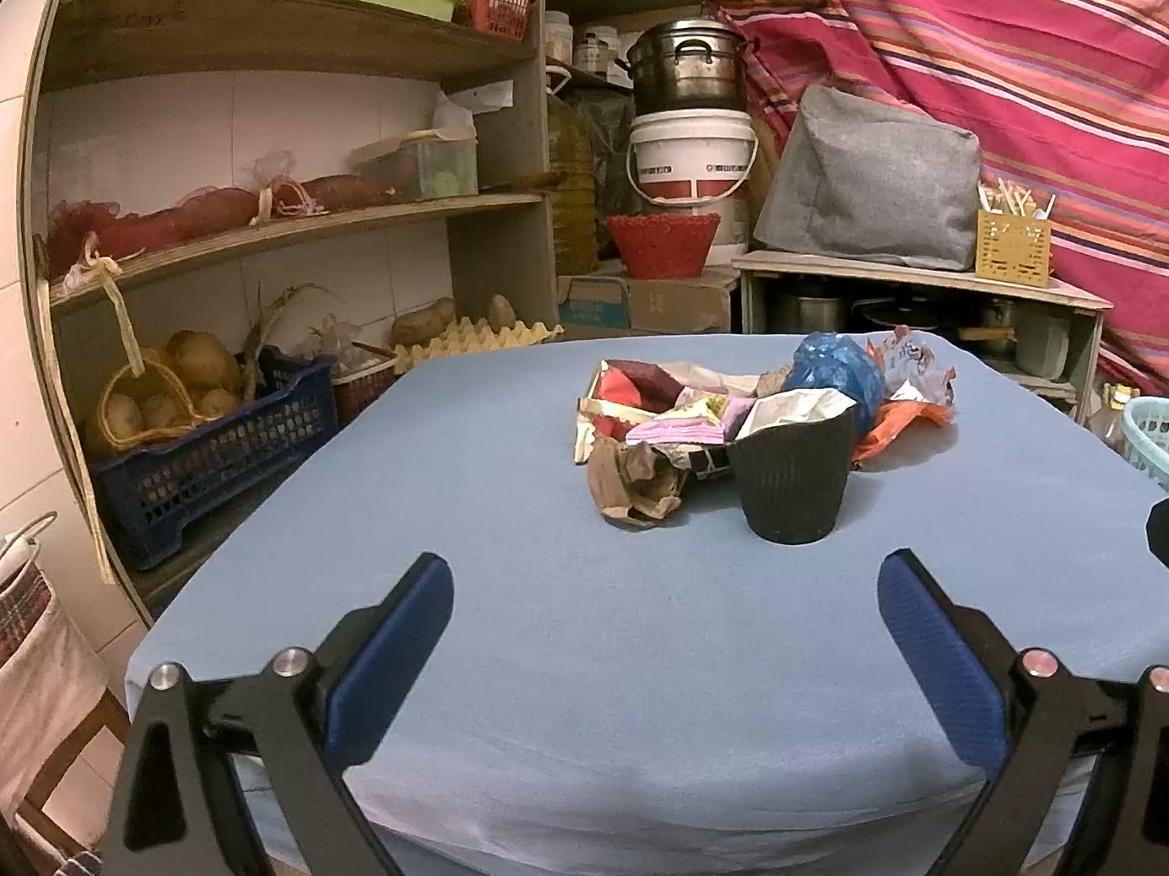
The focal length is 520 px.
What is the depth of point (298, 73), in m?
0.57
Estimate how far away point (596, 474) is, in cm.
30.4
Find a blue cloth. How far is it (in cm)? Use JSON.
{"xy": [672, 732], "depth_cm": 17.5}
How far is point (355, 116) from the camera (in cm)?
71.4
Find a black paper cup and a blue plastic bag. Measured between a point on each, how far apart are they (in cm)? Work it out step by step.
Black paper cup: at (789, 470), depth: about 26.4 cm
Blue plastic bag: at (827, 359), depth: about 33.6 cm
Offset in the image plane: about 7.8 cm
Depth offset = 33.6 - 26.4 = 7.2 cm
Total distance = sqrt(offset in the image plane^2 + depth offset^2) = sqrt(7.8^2 + 7.2^2) = 10.6 cm
